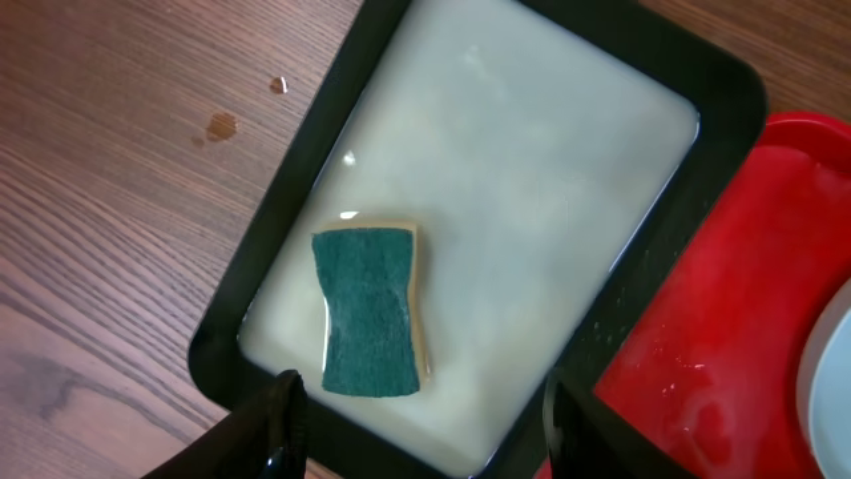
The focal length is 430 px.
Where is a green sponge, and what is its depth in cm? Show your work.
Location: (364, 253)
Opposite edges: (363, 224), (375, 396)
Size in the image = sqrt((375 - 363)**2 + (396 - 224)**2) = 172 px
Physical size ~ 9.1 cm
Distance from the camera = focal length * physical size / size in the image = 430 * 9.1 / 172 = 22.8 cm
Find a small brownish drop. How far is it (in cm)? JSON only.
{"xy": [222, 121], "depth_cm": 25.1}
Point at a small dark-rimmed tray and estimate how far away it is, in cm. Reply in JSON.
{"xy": [716, 81], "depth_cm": 20.4}
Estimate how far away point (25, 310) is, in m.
0.272
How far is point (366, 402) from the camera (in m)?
0.258
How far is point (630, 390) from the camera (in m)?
0.246
